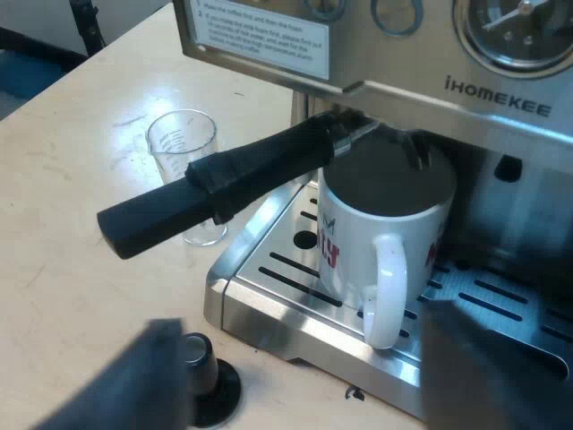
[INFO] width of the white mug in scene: 0.074m
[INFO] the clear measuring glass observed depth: 0.430m
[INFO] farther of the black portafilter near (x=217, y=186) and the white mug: the white mug
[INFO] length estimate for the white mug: 0.120m
